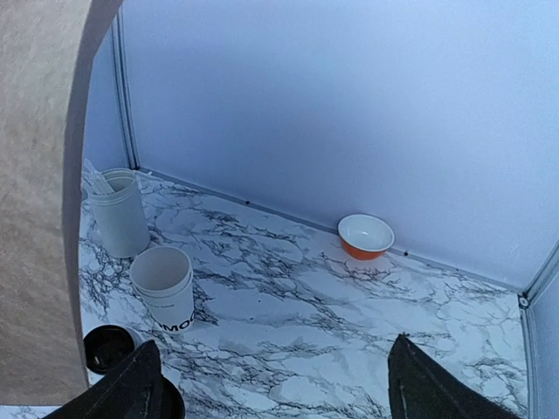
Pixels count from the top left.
Query: From the tips of the fingers, how far forward along the approach axis is the white canister at [162, 271] (cm)?
Result: 27.0
Query: Left or right of the claw is the white canister at [162, 271]?
Result: left
